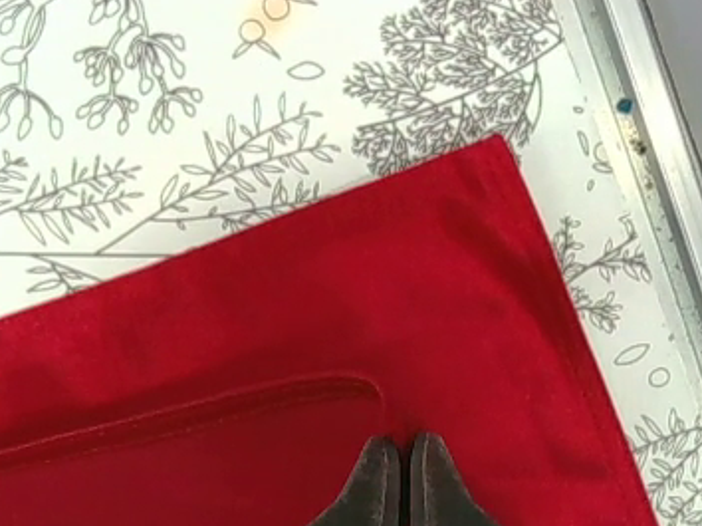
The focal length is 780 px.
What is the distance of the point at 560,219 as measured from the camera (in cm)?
22.0

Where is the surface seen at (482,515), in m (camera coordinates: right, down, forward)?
(0.017, 0.033, 0.098)

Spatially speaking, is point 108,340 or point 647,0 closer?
point 108,340

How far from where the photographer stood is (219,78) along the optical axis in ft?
0.69

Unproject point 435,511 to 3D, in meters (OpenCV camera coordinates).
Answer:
(0.011, 0.033, 0.099)

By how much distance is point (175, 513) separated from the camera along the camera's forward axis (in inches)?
8.00

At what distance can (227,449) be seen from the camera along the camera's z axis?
0.21m

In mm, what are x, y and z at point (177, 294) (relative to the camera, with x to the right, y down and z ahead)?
(-45, 9, 209)

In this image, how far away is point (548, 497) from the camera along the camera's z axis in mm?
218

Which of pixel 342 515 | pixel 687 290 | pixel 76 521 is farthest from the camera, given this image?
pixel 687 290

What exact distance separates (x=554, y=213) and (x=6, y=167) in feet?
0.47

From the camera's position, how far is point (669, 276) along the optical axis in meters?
0.24

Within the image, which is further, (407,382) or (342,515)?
(407,382)

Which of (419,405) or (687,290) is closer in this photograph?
(419,405)

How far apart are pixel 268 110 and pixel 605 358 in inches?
4.60

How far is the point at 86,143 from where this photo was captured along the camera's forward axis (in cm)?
20.8

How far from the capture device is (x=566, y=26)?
236 mm

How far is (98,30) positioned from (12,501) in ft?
0.40

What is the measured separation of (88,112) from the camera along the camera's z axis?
208mm

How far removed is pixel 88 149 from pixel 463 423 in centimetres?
12.3

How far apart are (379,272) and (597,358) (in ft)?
0.23

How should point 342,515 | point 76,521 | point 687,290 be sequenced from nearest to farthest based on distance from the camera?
point 342,515
point 76,521
point 687,290

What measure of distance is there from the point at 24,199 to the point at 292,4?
85mm
